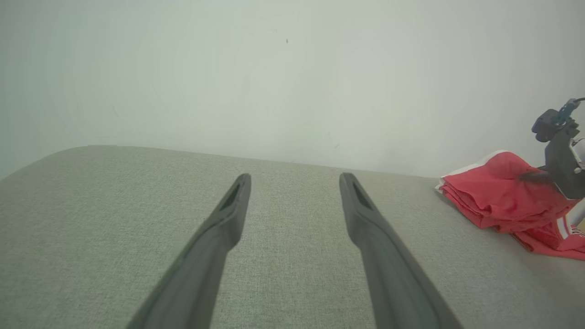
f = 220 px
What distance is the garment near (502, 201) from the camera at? 0.385 meters
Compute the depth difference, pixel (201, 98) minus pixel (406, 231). 0.230 meters
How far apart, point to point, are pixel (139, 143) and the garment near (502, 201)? 0.834 meters
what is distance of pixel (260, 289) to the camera 0.218 meters
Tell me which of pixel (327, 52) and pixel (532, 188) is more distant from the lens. pixel (327, 52)
